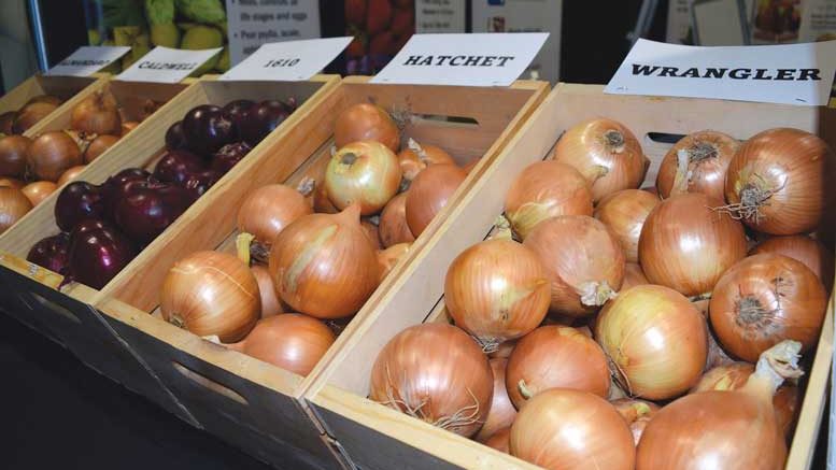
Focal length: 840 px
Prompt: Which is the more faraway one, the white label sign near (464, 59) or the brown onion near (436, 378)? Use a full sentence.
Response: From the camera's viewpoint, the farther of the white label sign near (464, 59) and the brown onion near (436, 378) is the white label sign.

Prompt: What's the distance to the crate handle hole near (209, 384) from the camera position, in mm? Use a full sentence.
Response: The image puts the crate handle hole near (209, 384) at a depth of 780 mm.

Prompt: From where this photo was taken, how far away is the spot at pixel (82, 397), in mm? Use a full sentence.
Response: From where the picture was taken, the spot at pixel (82, 397) is about 980 mm away.

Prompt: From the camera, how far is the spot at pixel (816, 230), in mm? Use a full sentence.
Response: Looking through the camera, the spot at pixel (816, 230) is about 763 mm away.

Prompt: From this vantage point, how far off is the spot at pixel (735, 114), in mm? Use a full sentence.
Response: The distance from the camera to the spot at pixel (735, 114) is 852 mm.

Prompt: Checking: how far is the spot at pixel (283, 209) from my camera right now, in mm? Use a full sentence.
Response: The camera depth at the spot at pixel (283, 209) is 955 mm.

